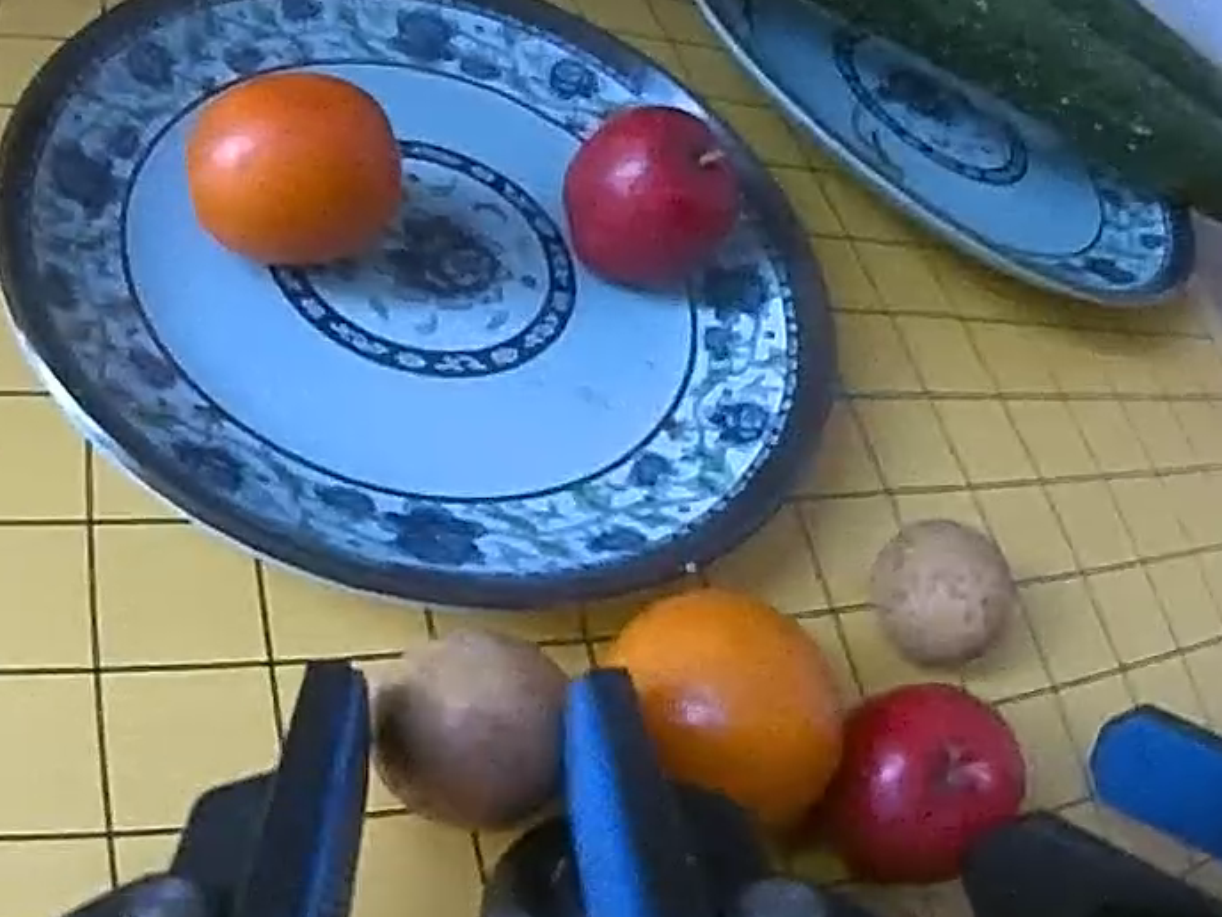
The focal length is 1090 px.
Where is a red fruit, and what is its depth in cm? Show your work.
Position in the image: (654, 185)
Opposite edges: (583, 262), (715, 130)
Apparent size = √((715 − 583)² + (262 − 130)²) = 187 px
Actual size ≈ 3.4 cm
Depth = focal length × actual size / apparent size = 1090 × 3.4 / 187 = 19.8 cm
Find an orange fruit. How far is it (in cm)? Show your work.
Position in the image: (288, 153)
Opposite edges: (187, 168), (400, 168)
Apparent size = 400 − 187 = 213 px
Actual size ≈ 3.3 cm
Depth = focal length × actual size / apparent size = 1090 × 3.3 / 213 = 16.9 cm
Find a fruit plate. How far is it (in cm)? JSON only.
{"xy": [457, 418], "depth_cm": 17.2}
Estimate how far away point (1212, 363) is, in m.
0.267
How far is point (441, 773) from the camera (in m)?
0.115
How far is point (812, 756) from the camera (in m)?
0.128
